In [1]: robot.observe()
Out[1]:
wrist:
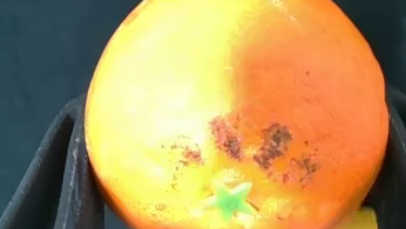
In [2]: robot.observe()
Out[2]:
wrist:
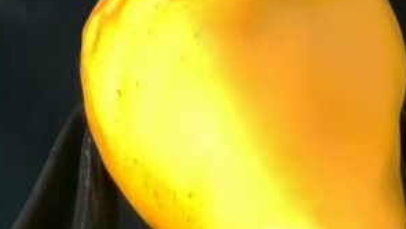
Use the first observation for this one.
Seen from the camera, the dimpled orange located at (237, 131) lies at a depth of 0.08 metres.
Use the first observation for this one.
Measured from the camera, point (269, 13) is 0.08 metres away.
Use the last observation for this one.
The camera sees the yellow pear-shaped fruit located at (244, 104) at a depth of 0.07 metres.
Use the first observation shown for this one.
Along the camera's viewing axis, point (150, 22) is 0.09 metres out.
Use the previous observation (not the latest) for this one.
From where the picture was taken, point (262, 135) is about 0.08 metres away.
